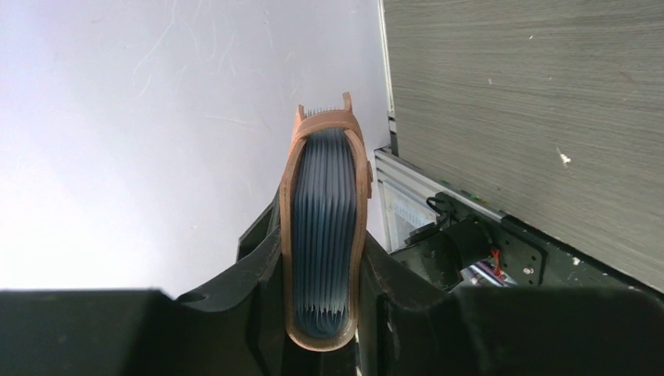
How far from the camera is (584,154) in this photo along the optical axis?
0.32m

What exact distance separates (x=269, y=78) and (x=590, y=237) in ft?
1.69

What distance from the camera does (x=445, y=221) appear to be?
0.54m

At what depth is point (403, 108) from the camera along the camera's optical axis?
1.926 ft

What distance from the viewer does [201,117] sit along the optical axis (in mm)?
579

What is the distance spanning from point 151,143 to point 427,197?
0.49 metres

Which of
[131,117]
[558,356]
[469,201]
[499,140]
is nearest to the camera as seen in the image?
[558,356]

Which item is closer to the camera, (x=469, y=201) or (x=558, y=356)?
(x=558, y=356)

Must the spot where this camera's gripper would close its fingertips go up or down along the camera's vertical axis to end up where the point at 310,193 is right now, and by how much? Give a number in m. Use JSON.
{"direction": "up", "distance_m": 0.017}

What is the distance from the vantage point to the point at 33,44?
457mm

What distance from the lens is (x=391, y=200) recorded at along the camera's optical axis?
753mm

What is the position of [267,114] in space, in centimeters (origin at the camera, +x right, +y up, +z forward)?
(-11.1, 14.3, 62.4)

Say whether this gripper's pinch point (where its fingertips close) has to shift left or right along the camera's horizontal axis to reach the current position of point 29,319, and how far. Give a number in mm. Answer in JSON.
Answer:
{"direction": "left", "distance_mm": 26}

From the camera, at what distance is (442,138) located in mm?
515

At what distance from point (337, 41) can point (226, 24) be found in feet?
0.65

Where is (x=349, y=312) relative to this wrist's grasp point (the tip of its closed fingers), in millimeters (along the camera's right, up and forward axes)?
(11, -26, -26)

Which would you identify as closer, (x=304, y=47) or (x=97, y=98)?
(x=97, y=98)

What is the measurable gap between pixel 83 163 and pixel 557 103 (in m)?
0.65

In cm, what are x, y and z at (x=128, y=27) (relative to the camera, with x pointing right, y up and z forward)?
(-29.2, 24.1, 49.2)

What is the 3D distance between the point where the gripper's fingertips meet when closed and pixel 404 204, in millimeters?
576

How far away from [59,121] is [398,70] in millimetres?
532

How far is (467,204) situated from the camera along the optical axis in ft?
1.65

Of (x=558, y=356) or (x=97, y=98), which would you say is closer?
(x=558, y=356)

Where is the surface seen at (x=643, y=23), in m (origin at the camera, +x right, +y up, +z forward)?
(0.236, 0.126, 0.252)

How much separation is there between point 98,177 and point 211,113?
211mm

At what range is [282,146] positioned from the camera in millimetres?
659

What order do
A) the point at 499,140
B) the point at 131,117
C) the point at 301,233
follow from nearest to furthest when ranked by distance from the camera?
the point at 301,233 < the point at 499,140 < the point at 131,117
